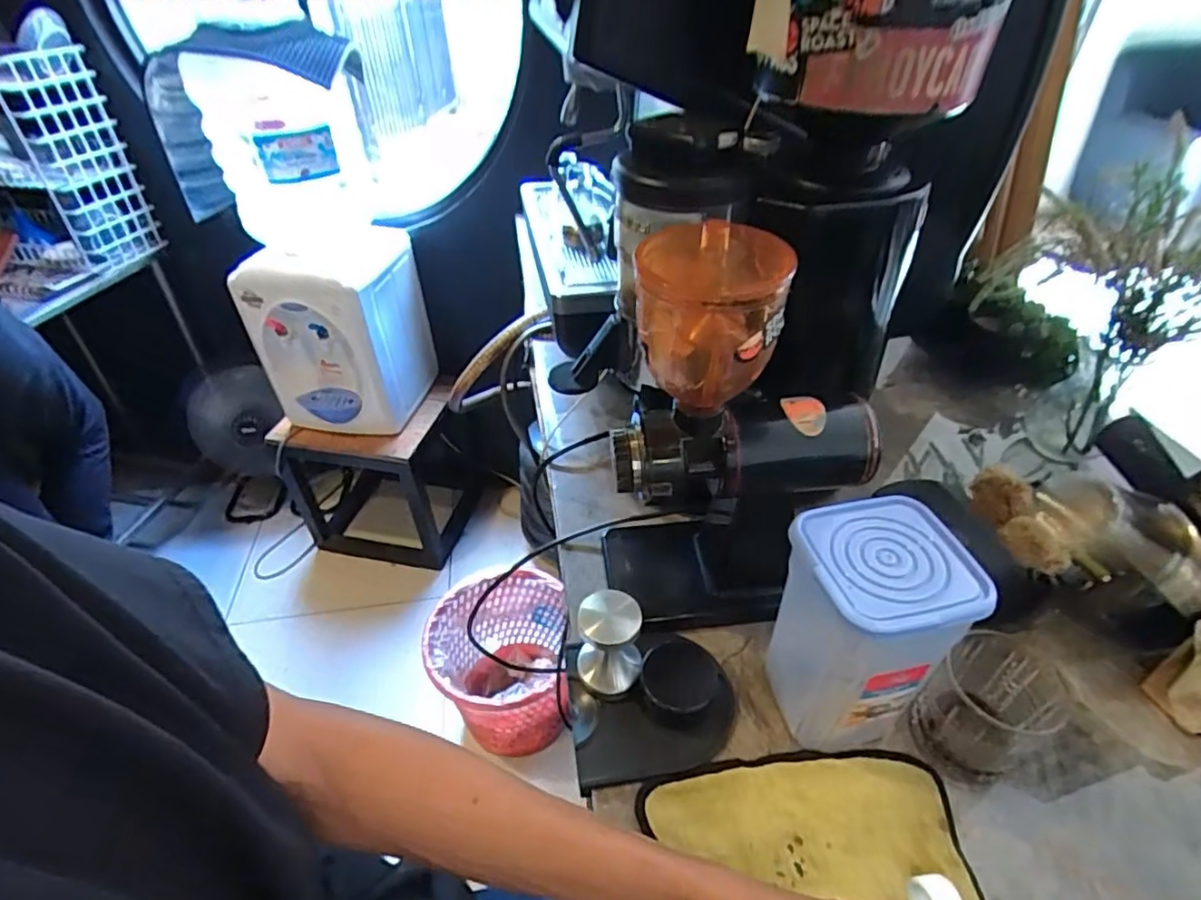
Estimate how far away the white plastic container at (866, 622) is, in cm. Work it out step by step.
Opposite edges: (871, 497), (871, 742)
True size ~ 18.5 cm
Size in the image = 742 - 497 = 245 px
Focal length ~ 610 px
Depth = focal length * true size / size in the image = 610 * 18.5 / 245 = 46.1 cm
